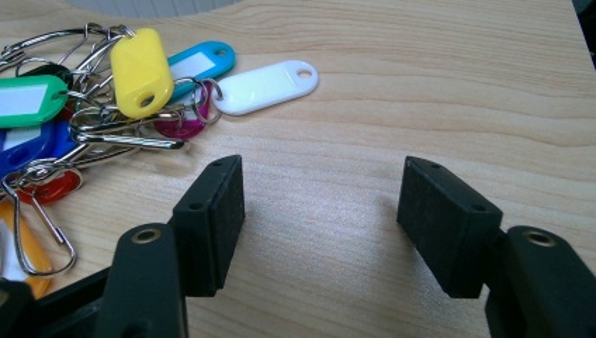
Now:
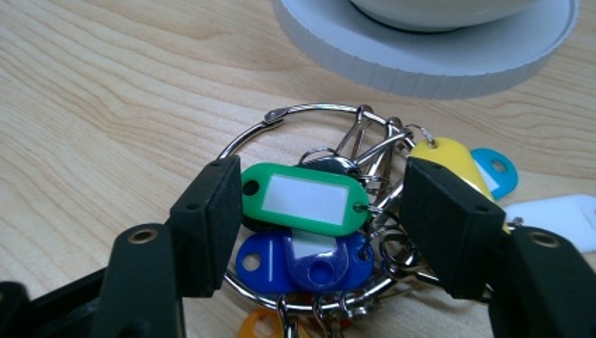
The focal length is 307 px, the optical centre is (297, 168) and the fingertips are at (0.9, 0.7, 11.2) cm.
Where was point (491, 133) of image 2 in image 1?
[227, 32]
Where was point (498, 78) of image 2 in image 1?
out of view
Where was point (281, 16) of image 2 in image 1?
out of view
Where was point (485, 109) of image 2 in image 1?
[226, 15]
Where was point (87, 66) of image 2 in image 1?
out of view
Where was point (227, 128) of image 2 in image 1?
out of view
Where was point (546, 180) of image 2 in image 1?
[266, 58]
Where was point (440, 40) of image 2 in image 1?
out of view
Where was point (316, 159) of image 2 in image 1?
[32, 70]
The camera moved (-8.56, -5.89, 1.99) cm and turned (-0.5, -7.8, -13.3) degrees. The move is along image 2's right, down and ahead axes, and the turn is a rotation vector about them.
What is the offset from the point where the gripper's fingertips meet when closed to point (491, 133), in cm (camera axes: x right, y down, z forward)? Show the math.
In image 1: (227, 32)
Lens distortion: small
Corrected for the turn = (227, 32) rotated by (0.5, 7.8, 13.3) degrees = (302, 23)
Parallax in x = 302 - 491 = -189 px
Pixels from centre = 302 - 297 = 5 px
Depth = (focal length × move right - pixels from centre × move ahead) / parallax = (307 × (-8.56) - 5 × 1.99) / (-189) = (-2627.92 - 9.95) / (-189) = -2637.87 / (-189) = 14.0 cm
Right of the camera = (x - centre x) × depth / focal length = (491 - 297) × 14.0 / 307 = 8.8 cm
Down from the camera = (y - centre y) × depth / focal length = (133 - 168) × 14.0 / 307 = -1.6 cm
Offset = (right, down, depth) - fingertips = (8.8, -1.6, 14.0) - (0.9, 0.7, 11.2) = (7.9, -2.3, 2.8) cm
Would closing now pinch that exact spot? no
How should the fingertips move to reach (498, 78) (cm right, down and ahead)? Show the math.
In image 1: out of view, so can't triangulate
Estimated depth ≈ 14.1 cm
Right of the camera = (x - centre x) × depth / focal length = (498 - 297) × 14.1 / 307 = 9.2 cm
Down from the camera = (y - centre y) × depth / focal length = (78 - 168) × 14.1 / 307 = -4.1 cm
Offset = (right, down, depth) - fingertips = (9.2, -4.1, 14.1) - (0.9, 0.7, 11.2) = (8.3, -4.8, 2.9) cm
Would closing now pinch that exact spot? no
